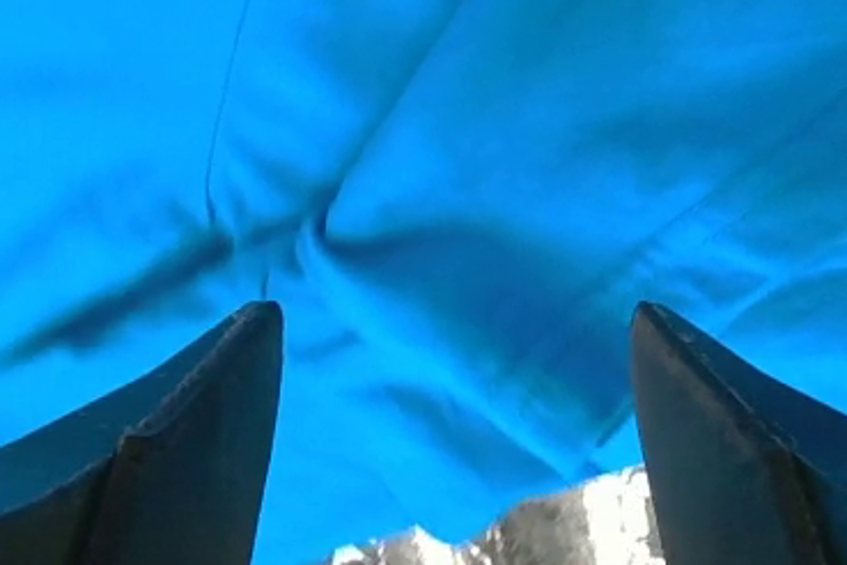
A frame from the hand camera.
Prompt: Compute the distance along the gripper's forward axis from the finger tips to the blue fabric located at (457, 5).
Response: 6.7 cm

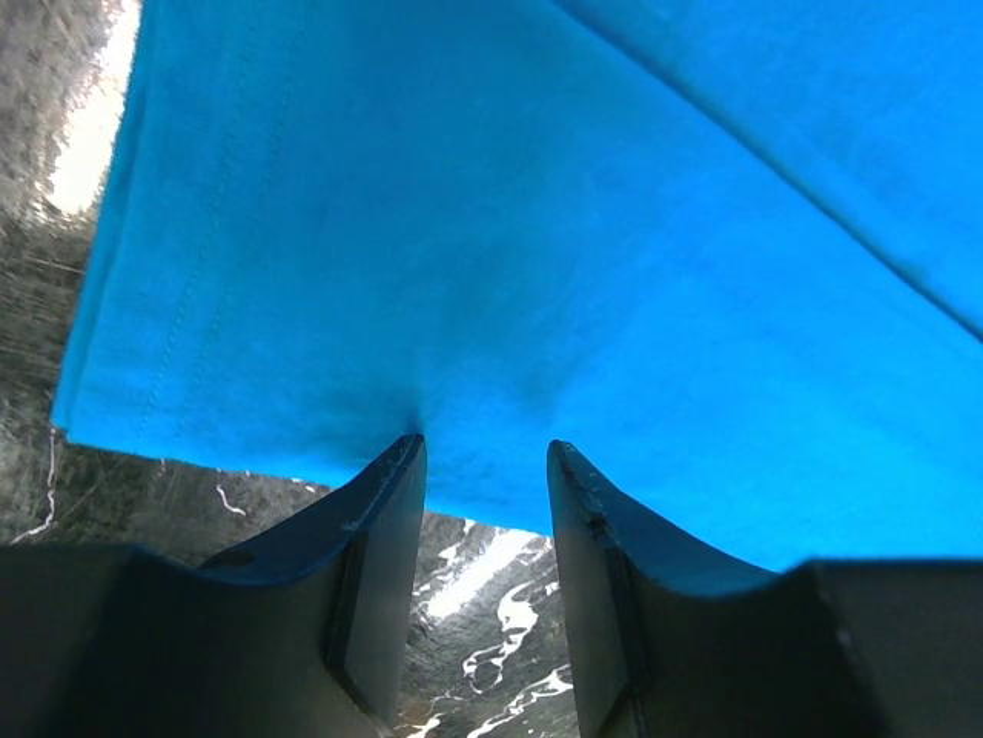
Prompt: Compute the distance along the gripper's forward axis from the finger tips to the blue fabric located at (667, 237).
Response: 2.6 cm

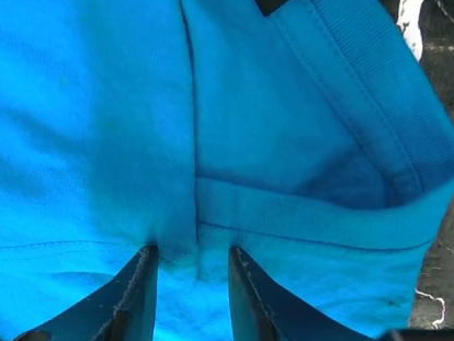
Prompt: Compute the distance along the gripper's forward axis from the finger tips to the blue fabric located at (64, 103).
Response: 2.6 cm

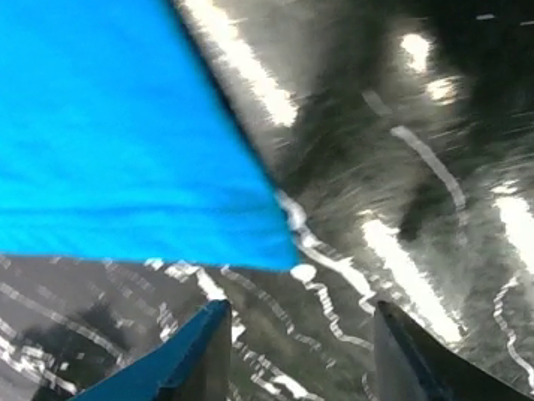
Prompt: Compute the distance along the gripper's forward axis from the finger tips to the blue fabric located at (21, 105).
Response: 4.0 cm

